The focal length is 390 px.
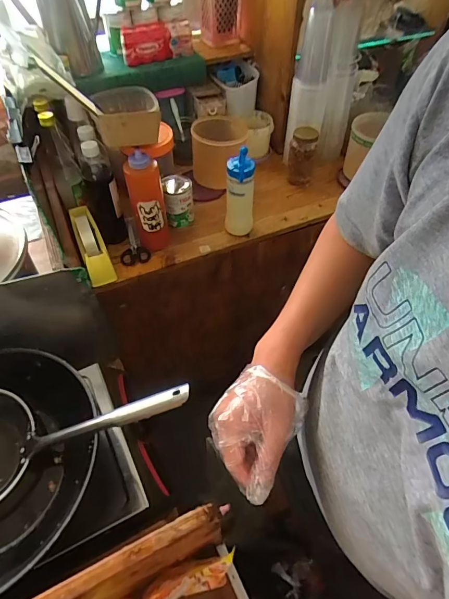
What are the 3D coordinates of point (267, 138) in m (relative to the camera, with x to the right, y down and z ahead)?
(0.120, -0.448, 1.089)

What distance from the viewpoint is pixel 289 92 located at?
1.019m

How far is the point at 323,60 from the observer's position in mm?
910

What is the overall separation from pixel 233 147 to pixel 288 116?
201mm

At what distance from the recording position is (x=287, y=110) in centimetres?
105.7

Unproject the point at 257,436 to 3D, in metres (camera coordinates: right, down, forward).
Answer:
(0.034, 0.140, 0.398)

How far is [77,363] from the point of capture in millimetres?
1013

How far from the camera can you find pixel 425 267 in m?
0.267

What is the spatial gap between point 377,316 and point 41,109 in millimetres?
805

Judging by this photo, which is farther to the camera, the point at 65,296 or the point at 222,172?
the point at 222,172

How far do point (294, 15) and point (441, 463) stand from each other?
0.981 meters

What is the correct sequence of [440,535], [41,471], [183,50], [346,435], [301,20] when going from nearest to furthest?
[440,535], [346,435], [41,471], [301,20], [183,50]

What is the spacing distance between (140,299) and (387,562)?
2.411 ft

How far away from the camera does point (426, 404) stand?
278mm

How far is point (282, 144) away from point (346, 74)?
239mm

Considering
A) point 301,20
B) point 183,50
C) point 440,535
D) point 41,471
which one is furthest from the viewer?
point 183,50

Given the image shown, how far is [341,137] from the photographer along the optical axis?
1130 millimetres

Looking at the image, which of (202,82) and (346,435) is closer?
(346,435)

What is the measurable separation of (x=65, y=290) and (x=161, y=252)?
28.5cm

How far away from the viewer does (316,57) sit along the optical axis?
2.975ft

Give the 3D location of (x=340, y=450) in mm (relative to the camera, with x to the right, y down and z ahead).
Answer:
(110, 143, 370)

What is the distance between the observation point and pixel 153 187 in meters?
0.796

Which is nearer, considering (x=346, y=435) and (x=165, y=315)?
(x=346, y=435)
